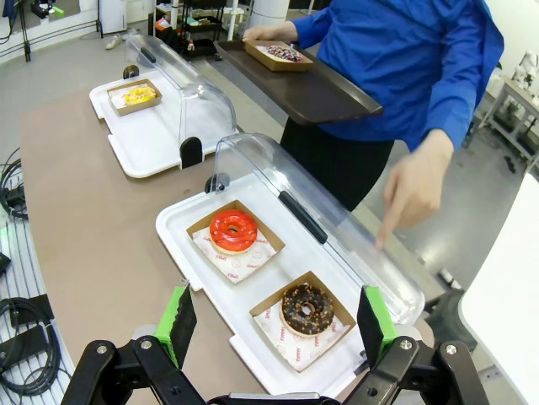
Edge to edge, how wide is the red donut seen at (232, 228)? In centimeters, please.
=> 8.8 centimeters.
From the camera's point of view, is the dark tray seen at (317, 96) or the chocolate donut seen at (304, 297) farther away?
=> The dark tray.
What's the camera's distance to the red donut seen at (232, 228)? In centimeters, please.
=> 57.0 centimeters.
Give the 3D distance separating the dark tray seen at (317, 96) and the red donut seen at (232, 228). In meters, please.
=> 0.323 meters.
